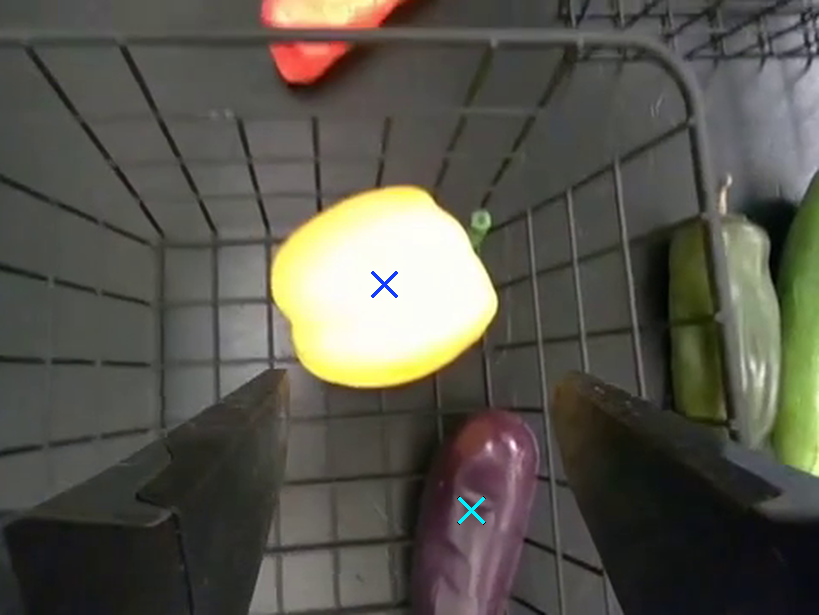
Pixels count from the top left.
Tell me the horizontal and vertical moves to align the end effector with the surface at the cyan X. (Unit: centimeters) 2.4 cm right / 9.8 cm down.
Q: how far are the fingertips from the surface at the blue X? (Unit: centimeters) 8.9 cm.
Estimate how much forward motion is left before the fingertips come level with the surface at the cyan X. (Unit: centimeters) 8.1 cm.
